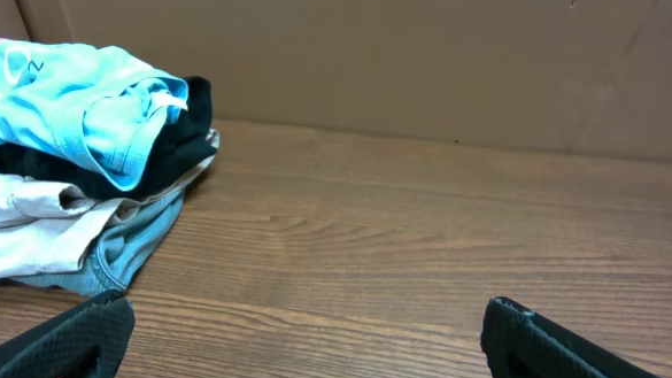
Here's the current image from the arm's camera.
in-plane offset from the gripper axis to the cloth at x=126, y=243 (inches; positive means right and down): -6.1, 4.6
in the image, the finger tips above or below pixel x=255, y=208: below
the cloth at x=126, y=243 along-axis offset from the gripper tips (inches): 7.5
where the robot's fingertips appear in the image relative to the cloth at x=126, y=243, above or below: below
